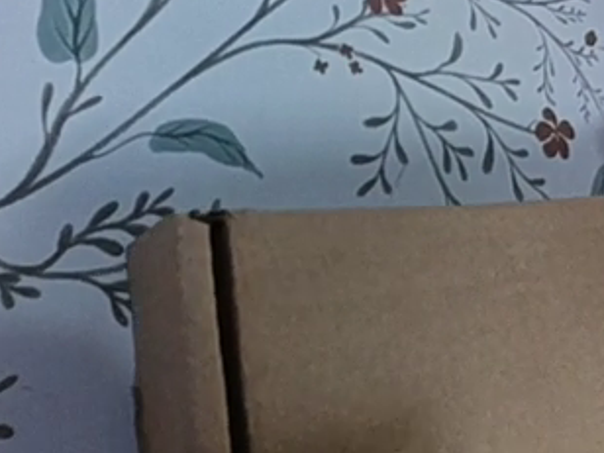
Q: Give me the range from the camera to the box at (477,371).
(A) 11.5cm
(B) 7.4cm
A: (A)
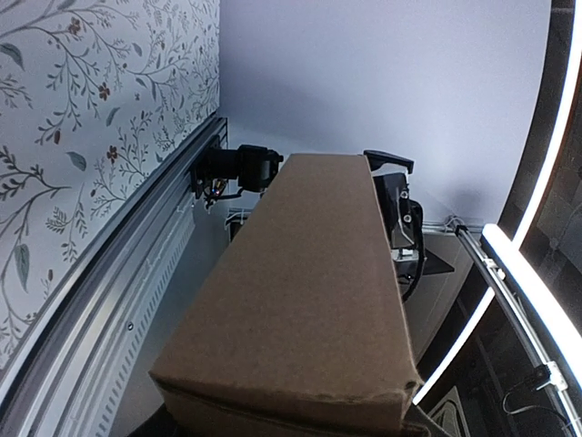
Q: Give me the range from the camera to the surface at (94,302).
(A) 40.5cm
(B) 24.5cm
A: (B)
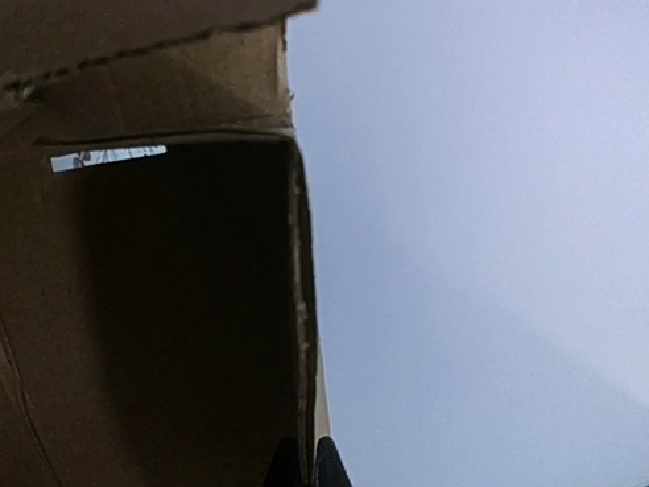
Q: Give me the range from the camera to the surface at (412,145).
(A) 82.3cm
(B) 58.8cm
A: (B)
